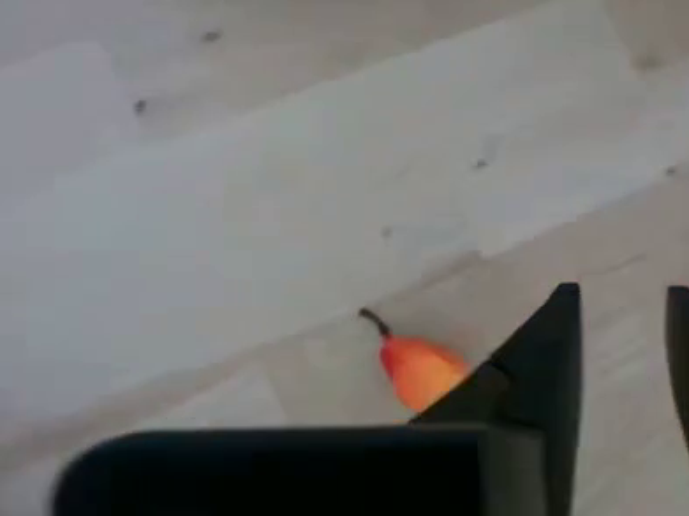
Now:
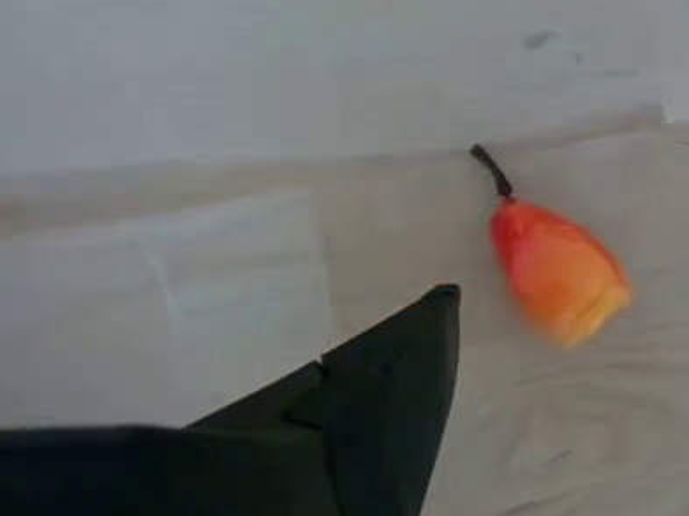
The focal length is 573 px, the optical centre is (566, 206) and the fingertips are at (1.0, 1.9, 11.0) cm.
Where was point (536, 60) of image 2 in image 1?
[386, 244]
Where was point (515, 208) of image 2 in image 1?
[392, 344]
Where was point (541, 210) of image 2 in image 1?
[407, 339]
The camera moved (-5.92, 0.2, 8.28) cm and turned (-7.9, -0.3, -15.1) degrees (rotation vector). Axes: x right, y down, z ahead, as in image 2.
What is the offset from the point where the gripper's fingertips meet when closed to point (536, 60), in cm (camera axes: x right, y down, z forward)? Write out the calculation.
Same point in image 1: (386, 244)
Lens distortion: small
Without the rotation = (386, 244) rotated by (7.9, 0.3, 15.1) degrees = (395, 118)
Parallax in x = 395 - 536 = -141 px
Pixels from centre = 395 - 566 = -171 px
Depth = (focal length * move right - pixels from centre * move ahead) / parallax = (573 * (-5.92) - (-171) * 8.28) / (-141) = (-3392.16 - (-1415.88)) / (-141) = -1976.28 / (-141) = 14.0 cm
Right of the camera = (x - centre x) * depth / focal length = (536 - 566) * 14.0 / 573 = -0.7 cm
Down from the camera = (y - centre y) * depth / focal length = (60 - 206) * 14.0 / 573 = -3.6 cm
From the fingertips = (right, down, depth) - fingertips = (-0.7, -3.6, 14.0) - (1.0, 1.9, 11.0) = (-1.7, -5.5, 3.0) cm
If I closed now, would that point be between the fingertips? no
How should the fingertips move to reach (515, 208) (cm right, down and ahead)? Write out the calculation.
Same point in image 1: (392, 344)
Lens distortion: small
Without the rotation = (392, 344) rotated by (7.9, 0.3, 15.1) degrees = (379, 215)
Parallax in x = 379 - 515 = -136 px
Pixels from centre = 379 - 566 = -187 px
Depth = (focal length * move right - pixels from centre * move ahead) / parallax = (573 * (-5.92) - (-187) * 8.28) / (-136) = (-3392.16 - (-1548.36)) / (-136) = -1843.8 / (-136) = 13.6 cm
Right of the camera = (x - centre x) * depth / focal length = (515 - 566) * 13.6 / 573 = -1.2 cm
Down from the camera = (y - centre y) * depth / focal length = (208 - 206) * 13.6 / 573 = 0.0 cm
From the fingertips = (right, down, depth) - fingertips = (-1.2, 0.0, 13.6) - (1.0, 1.9, 11.0) = (-2.2, -1.9, 2.6) cm
If I closed now, would that point be between the fingertips? no
